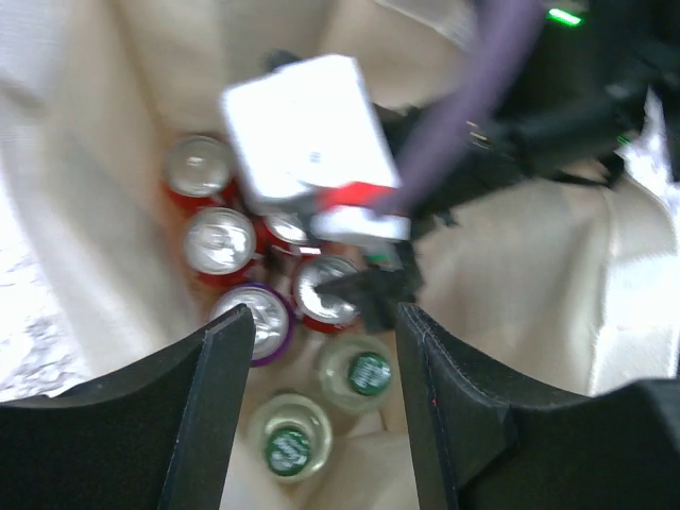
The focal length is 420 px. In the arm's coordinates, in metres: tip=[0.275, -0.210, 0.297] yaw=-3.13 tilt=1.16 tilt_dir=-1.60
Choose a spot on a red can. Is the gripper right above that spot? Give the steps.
Red can: at (324, 313)
Going straight down, the gripper lands at: (307, 355)
Gap right in the image ≈ 0.011 m
Gap up in the image ≈ 0.026 m
Image right, in the arm's axes = (cos(yaw), sin(yaw)) = (cos(-3.13), sin(-3.13)) = (-1.000, -0.012)
Image up, in the arm's axes = (-sin(yaw), cos(yaw)) = (0.012, -1.000)
Move = gap right × image right + gap up × image up = 0.011 × (-1.000, -0.012) + 0.026 × (0.012, -1.000) = (-0.011, -0.026) m
Goal = tip + move = (0.275, -0.210) + (-0.011, -0.026) = (0.264, -0.236) m
Distance to move = √((-0.011)² + (-0.026)²) = 0.028 m
Lined up (within 0.02 m)? 0.028 ≥ 0.02, so no
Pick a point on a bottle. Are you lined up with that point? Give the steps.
Bottle: at (289, 429)
Going straight down, the gripper lands at: (307, 355)
Gap right in the image ≈ -0.013 m
Gap up in the image ≈ -0.052 m
Image right, in the arm's axes = (cos(yaw), sin(yaw)) = (cos(-3.13), sin(-3.13)) = (-1.000, -0.012)
Image up, in the arm's axes = (-sin(yaw), cos(yaw)) = (0.012, -1.000)
Move = gap right × image right + gap up × image up = -0.013 × (-1.000, -0.012) + (-0.052) × (0.012, -1.000) = (0.012, 0.052) m
Goal = tip + move = (0.275, -0.210) + (0.012, 0.052) = (0.287, -0.158) m
Distance to move = √(0.012² + 0.052²) = 0.053 m
Lined up (within 0.02 m)? 0.053 ≥ 0.02, so no
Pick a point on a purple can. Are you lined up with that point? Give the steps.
Purple can: at (270, 308)
Going straight down, the gripper lands at: (307, 355)
Gap right in the image ≈ -0.030 m
Gap up in the image ≈ 0.030 m
Image right, in the arm's axes = (cos(yaw), sin(yaw)) = (cos(-3.13), sin(-3.13)) = (-1.000, -0.012)
Image up, in the arm's axes = (-sin(yaw), cos(yaw)) = (0.012, -1.000)
Move = gap right × image right + gap up × image up = -0.030 × (-1.000, -0.012) + 0.030 × (0.012, -1.000) = (0.030, -0.030) m
Goal = tip + move = (0.275, -0.210) + (0.030, -0.030) = (0.305, -0.240) m
Distance to move = √(0.030² + (-0.030)²) = 0.042 m
Lined up (within 0.02 m)? 0.042 ≥ 0.02, so no
